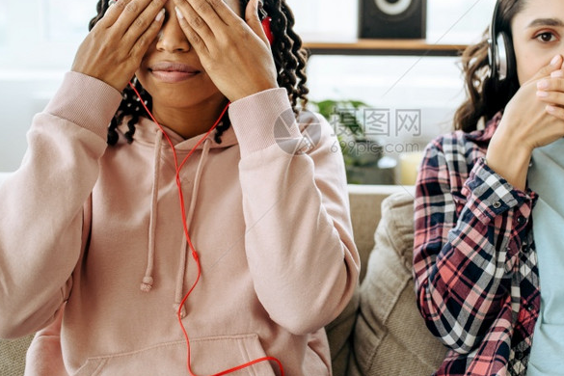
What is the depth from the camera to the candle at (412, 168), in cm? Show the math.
Edges: (410, 152), (410, 185)
True size parallel to the image plane ≈ 7.2 cm
Size in pixels = 185 - 152 = 33 px
Focal length ≈ 660 px
Distance = focal length * true size / size in pixels = 660 * 7.2 / 33 = 144.0 cm
